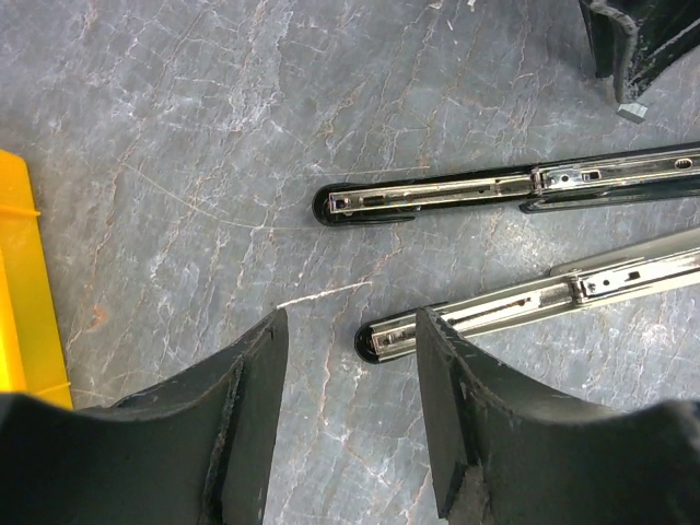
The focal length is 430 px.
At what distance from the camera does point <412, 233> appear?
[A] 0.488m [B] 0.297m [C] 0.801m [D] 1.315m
B

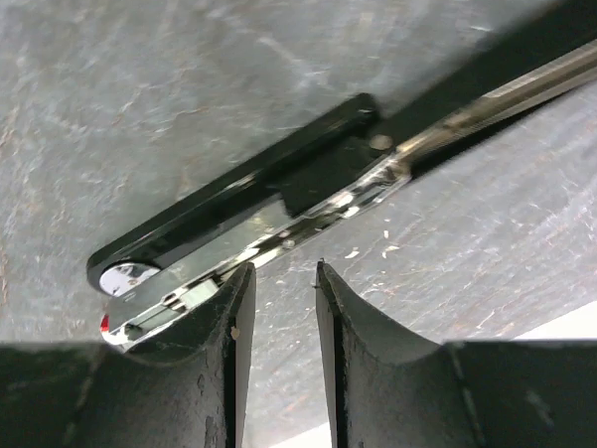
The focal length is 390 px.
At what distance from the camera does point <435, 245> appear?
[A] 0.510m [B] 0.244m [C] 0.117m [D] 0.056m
B

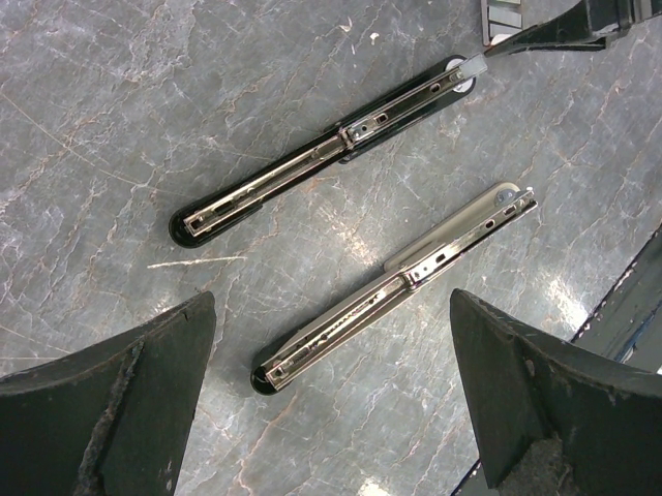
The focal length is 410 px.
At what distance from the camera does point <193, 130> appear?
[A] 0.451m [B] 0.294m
B

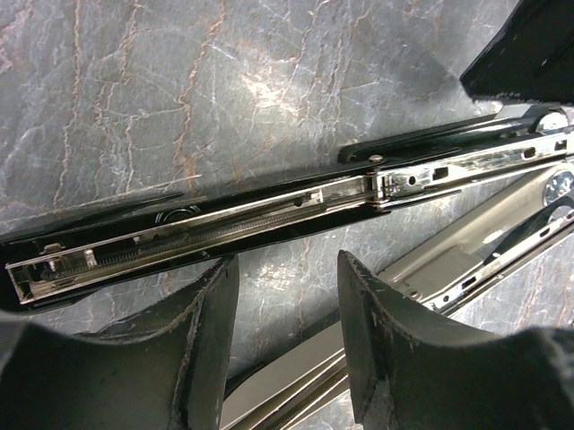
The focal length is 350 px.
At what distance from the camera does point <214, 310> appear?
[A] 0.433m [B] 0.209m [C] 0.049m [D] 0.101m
D

